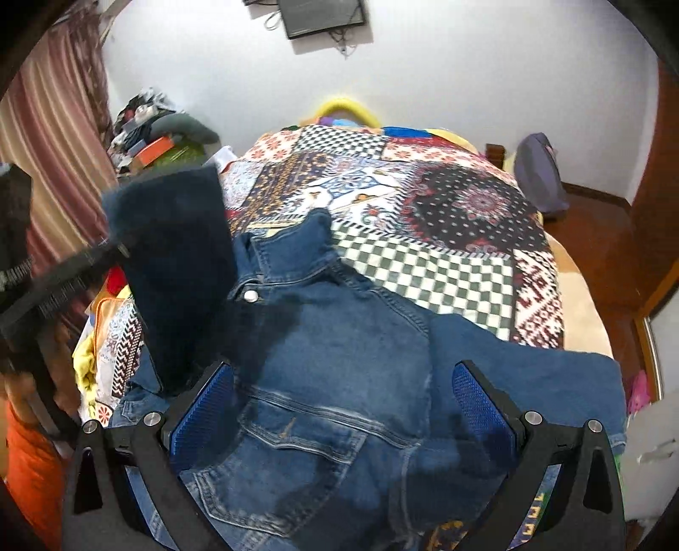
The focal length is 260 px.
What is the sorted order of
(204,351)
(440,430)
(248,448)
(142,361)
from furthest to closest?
(142,361) → (204,351) → (248,448) → (440,430)

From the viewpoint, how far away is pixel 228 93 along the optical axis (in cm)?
115.9

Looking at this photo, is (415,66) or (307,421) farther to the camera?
(415,66)

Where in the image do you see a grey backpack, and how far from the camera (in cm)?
(541, 174), 95.2 cm

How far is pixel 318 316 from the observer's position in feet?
1.00

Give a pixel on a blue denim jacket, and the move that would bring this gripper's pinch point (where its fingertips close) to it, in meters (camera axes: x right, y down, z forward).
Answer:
[340,339], offset (-0.003, 0.024, 0.153)

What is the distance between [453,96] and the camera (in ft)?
3.29

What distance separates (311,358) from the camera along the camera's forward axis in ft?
0.90

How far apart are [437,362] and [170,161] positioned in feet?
5.71

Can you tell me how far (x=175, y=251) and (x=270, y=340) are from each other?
16.0 centimetres

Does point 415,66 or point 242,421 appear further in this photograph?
point 415,66

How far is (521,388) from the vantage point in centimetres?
19.0

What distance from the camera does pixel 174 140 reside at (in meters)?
1.19

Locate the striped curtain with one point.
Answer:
[51, 127]

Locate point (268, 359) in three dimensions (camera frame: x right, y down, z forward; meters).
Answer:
(-0.085, 0.086, 0.284)

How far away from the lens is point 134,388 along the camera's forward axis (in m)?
0.31

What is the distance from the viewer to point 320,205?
40.2 centimetres

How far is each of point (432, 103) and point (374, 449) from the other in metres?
1.48

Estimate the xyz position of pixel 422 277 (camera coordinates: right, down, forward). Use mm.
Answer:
(100, -9, 312)

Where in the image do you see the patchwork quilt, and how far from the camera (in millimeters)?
(425,271), 316 millimeters

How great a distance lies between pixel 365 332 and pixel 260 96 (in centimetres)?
155.7
